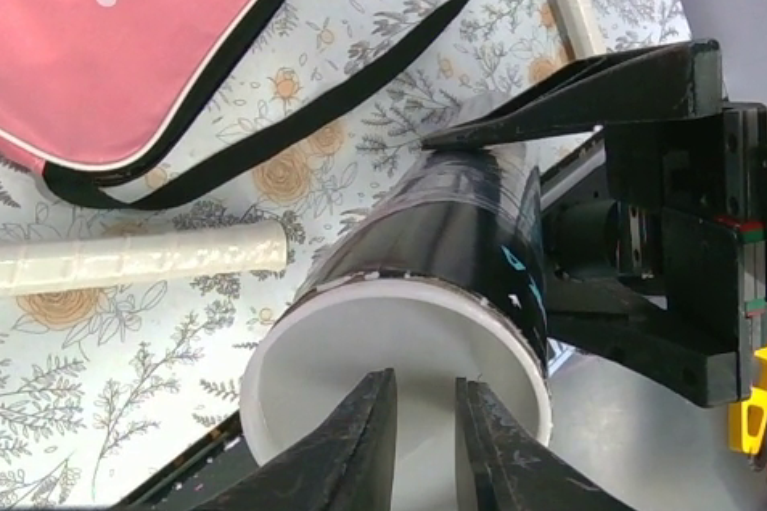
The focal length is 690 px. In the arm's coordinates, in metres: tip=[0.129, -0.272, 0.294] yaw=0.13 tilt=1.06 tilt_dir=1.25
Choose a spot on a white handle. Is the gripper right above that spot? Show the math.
White handle: pixel (21, 267)
Where the gripper would land: (418, 392)
Offset right in the picture ≈ -0.044 m
Offset up in the picture ≈ 0.041 m
Picture right, in the arm's axes = (cos(yaw), sin(yaw)) = (cos(0.13), sin(0.13)) = (0.992, 0.130)
Picture up, in the arm's axes = (-sin(yaw), cos(yaw)) = (-0.130, 0.992)
Move = offset right · picture right + offset up · picture up = -0.044 · (0.992, 0.130) + 0.041 · (-0.130, 0.992) = (-0.049, 0.035) m
Goal = tip + move = (0.129, -0.272) + (-0.049, 0.035) = (0.080, -0.237) m
Length of the move = √((-0.049)² + 0.035²) = 0.060 m
Lined up (within 0.02 m)? 0.060 ≥ 0.02, so no
